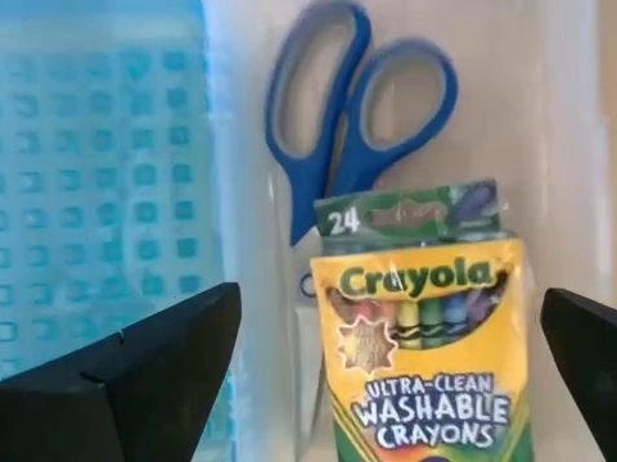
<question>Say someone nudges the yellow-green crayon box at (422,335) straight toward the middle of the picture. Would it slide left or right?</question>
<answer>left</answer>
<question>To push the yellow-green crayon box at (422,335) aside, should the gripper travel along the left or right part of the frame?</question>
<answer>right</answer>
